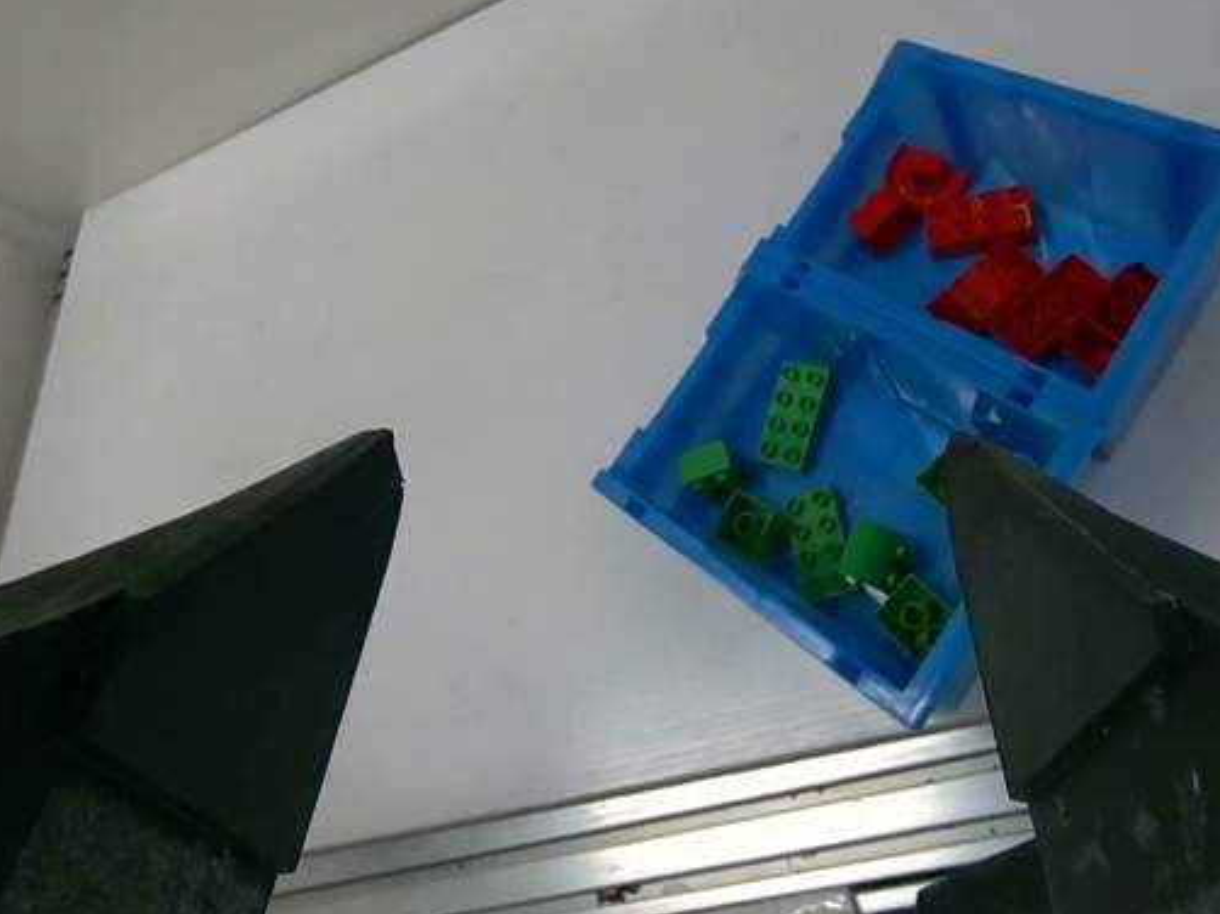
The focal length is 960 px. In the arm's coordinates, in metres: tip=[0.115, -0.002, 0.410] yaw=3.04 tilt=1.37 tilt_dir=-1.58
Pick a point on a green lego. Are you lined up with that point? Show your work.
Green lego: pixel (805, 382)
Where the gripper would land if lowered vertically: (1040, 711)
Gap right in the picture ≈ -0.107 m
Gap up in the picture ≈ 0.190 m
Picture right, in the arm's axes = (cos(yaw), sin(yaw)) = (cos(3.04), sin(3.04)) = (-0.995, 0.101)
Picture up, in the arm's axes = (-sin(yaw), cos(yaw)) = (-0.101, -0.995)
Move = gap right · picture right + gap up · picture up = -0.107 · (-0.995, 0.101) + 0.190 · (-0.101, -0.995) = (0.087, -0.200) m
Target = tip + move = (0.115, -0.002) + (0.087, -0.200) = (0.202, -0.202) m
Length of the move = √(0.087² + (-0.200)²) = 0.218 m
Lined up (within 0.02 m)? 0.218 ≥ 0.02, so no
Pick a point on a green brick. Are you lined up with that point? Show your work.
Green brick: pixel (749, 528)
Where the gripper would land if lowered vertically: (1040, 711)
Gap right in the picture ≈ -0.145 m
Gap up in the picture ≈ 0.105 m
Picture right, in the arm's axes = (cos(yaw), sin(yaw)) = (cos(3.04), sin(3.04)) = (-0.995, 0.101)
Picture up, in the arm's axes = (-sin(yaw), cos(yaw)) = (-0.101, -0.995)
Move = gap right · picture right + gap up · picture up = -0.145 · (-0.995, 0.101) + 0.105 · (-0.101, -0.995) = (0.134, -0.119) m
Target = tip + move = (0.115, -0.002) + (0.134, -0.119) = (0.249, -0.121) m
Length of the move = √(0.134² + (-0.119)²) = 0.179 m
Lined up (within 0.02 m)? 0.179 ≥ 0.02, so no
